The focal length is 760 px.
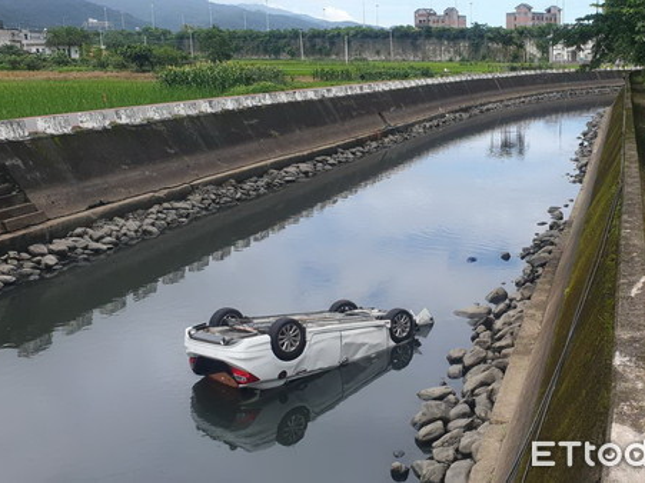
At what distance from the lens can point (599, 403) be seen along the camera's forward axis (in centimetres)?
418

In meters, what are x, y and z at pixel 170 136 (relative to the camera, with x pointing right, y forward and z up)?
(-4.23, 21.46, 2.94)

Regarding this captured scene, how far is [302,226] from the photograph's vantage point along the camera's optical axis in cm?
1927

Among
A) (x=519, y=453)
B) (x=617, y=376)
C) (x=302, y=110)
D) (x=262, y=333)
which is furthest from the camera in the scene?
(x=302, y=110)

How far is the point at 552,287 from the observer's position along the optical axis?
1091 cm

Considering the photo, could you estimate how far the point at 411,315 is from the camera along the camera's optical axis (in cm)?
1079

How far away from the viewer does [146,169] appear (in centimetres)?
1999

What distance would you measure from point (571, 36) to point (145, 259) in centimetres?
1738

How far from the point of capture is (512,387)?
788 cm

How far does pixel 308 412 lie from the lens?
9.22m

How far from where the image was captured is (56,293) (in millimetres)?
13854

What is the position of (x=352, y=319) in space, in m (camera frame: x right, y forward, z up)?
(0.41, 10.22, -1.05)

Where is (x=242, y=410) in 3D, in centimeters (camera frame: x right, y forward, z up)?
(-96, 919, -204)

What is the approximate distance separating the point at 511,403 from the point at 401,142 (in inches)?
1088

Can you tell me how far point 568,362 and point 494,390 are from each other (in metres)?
2.41

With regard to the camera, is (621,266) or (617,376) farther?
(621,266)

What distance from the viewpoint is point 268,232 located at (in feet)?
61.0

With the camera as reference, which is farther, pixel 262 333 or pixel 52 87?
pixel 52 87

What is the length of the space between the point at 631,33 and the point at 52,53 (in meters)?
71.0

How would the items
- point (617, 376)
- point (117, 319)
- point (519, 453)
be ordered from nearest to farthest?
point (617, 376), point (519, 453), point (117, 319)

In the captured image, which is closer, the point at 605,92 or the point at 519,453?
the point at 519,453

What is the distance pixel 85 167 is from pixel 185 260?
388cm

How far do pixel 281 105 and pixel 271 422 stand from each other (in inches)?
779
